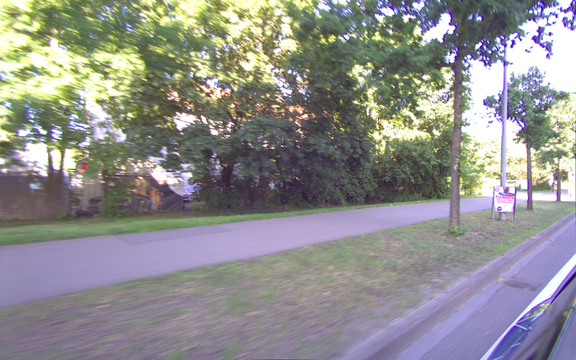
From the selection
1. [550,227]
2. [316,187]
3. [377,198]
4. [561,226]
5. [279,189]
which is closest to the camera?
[550,227]

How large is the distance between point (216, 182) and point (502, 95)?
14.4 m

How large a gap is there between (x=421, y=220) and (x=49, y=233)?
997cm

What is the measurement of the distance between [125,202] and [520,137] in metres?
20.8

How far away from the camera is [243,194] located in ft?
60.6

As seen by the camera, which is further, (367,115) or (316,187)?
(367,115)

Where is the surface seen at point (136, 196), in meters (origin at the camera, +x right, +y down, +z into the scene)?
(-6.88, 0.90, 13.91)

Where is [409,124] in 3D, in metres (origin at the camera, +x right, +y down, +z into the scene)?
(9.34, -3.72, 22.30)

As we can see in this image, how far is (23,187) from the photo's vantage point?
1129 centimetres

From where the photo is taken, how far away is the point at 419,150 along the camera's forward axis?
1796 cm

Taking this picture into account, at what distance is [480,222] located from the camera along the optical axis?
9.23m

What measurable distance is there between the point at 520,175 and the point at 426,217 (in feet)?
180

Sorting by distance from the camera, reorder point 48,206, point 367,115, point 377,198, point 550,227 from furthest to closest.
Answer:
point 367,115, point 377,198, point 48,206, point 550,227

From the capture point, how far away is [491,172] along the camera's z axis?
54535 millimetres

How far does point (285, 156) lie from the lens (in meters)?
11.3

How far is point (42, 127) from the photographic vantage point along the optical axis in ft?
27.4

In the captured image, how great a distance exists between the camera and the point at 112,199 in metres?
12.7

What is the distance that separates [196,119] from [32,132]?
441 cm

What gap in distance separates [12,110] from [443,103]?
2032 cm

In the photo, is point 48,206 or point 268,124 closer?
point 268,124

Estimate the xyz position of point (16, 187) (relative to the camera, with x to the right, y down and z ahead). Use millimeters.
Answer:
(-10015, 385, 11162)

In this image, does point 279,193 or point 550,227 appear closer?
point 550,227

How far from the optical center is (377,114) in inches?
854
